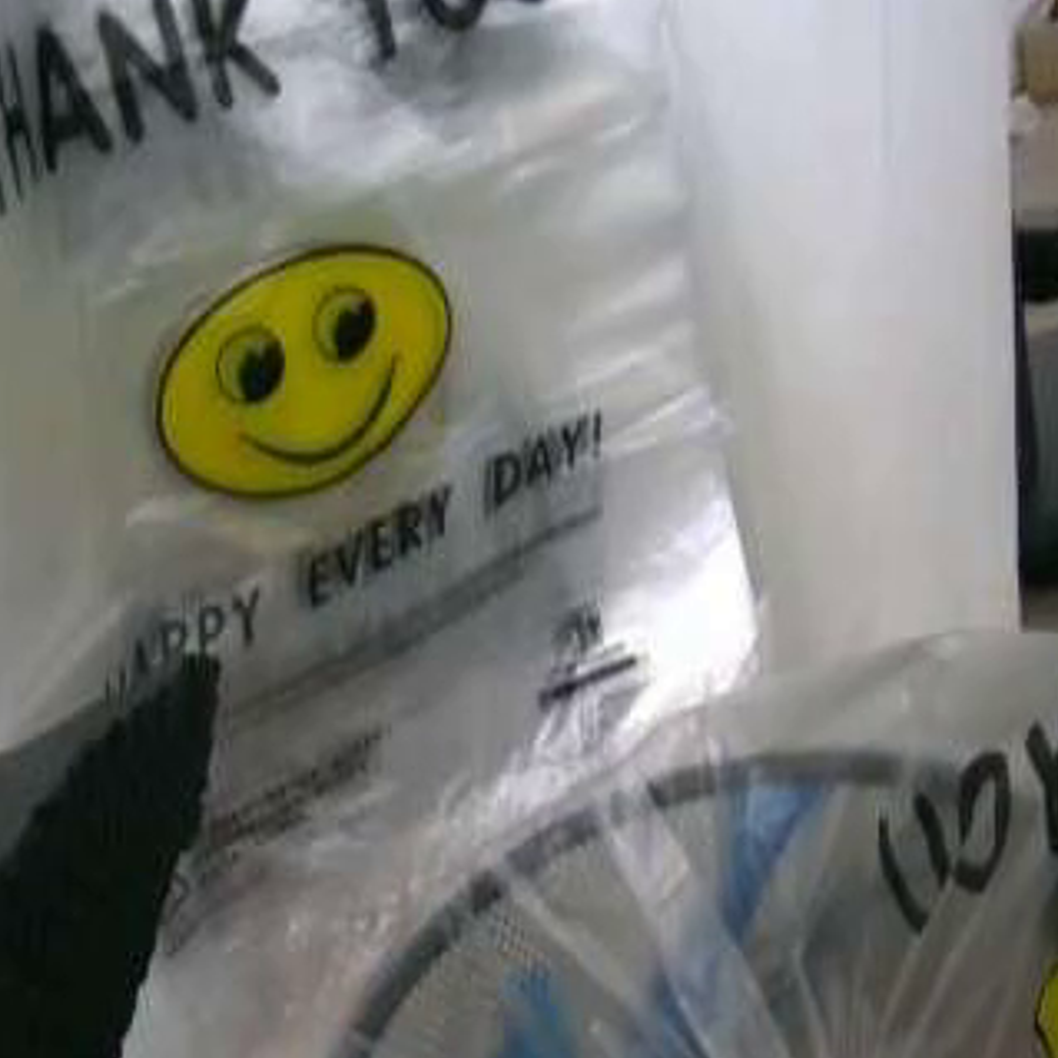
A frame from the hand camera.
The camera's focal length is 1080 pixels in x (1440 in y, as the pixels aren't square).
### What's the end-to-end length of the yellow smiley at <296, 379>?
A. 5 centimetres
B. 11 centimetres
B. 11 centimetres

